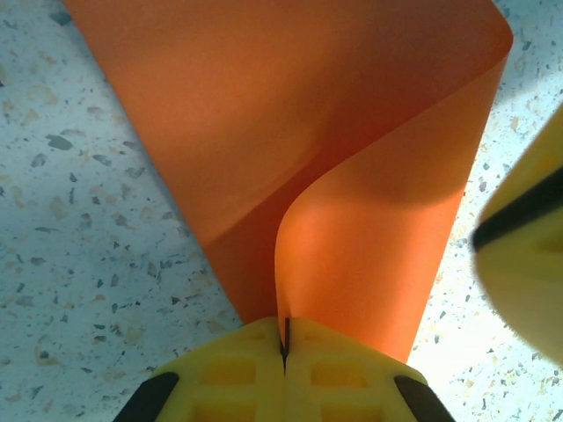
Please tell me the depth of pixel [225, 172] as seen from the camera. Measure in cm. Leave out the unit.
8.5
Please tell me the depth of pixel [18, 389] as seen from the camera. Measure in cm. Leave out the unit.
8.2
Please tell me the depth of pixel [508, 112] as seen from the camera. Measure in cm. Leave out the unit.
10.2
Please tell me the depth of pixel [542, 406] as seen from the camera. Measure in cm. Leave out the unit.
12.4
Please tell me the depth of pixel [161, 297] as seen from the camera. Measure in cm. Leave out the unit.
8.7
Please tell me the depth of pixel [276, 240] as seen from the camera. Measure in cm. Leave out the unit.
9.0
